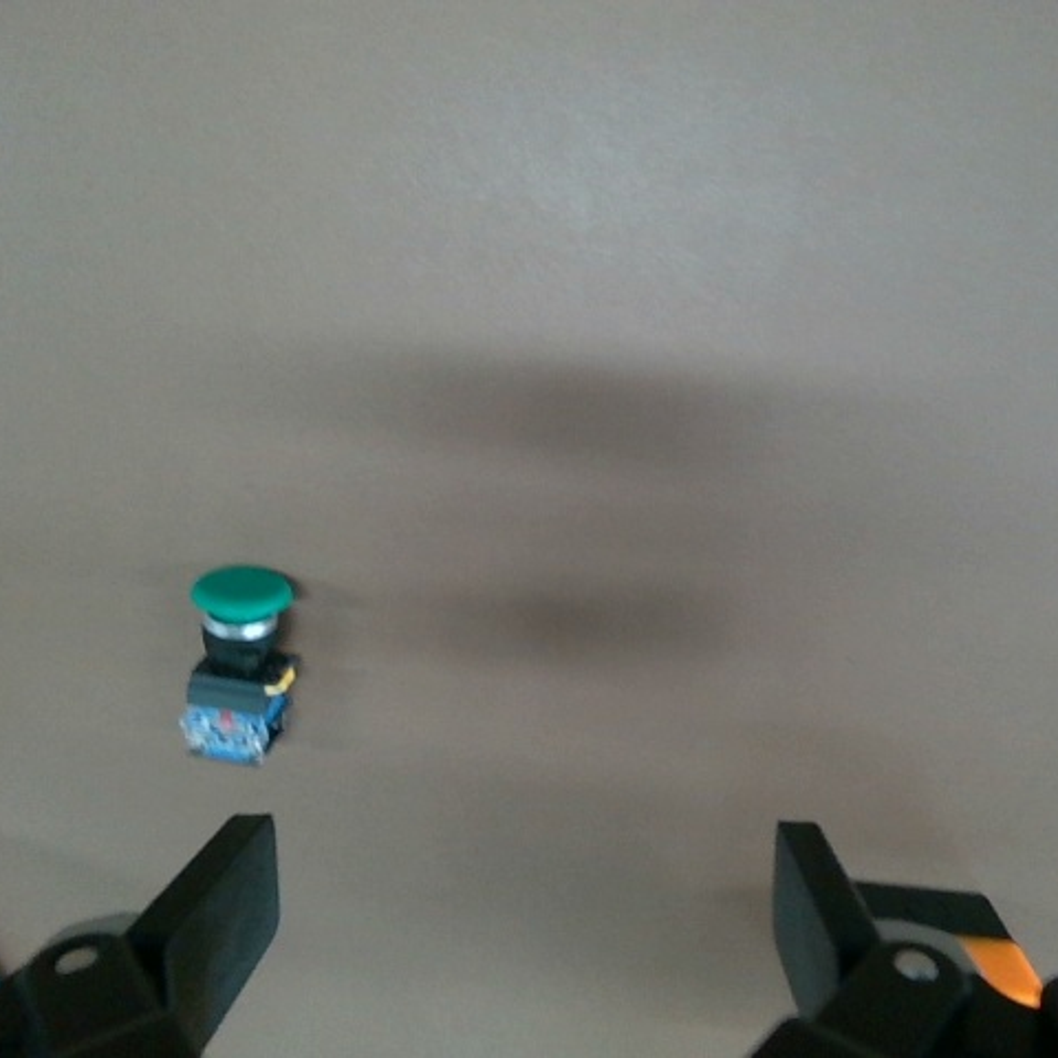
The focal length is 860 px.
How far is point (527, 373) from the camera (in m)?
0.336
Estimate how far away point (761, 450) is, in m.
0.341
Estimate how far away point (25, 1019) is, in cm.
9.8
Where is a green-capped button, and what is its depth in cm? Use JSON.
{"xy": [234, 594], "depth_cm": 34.2}
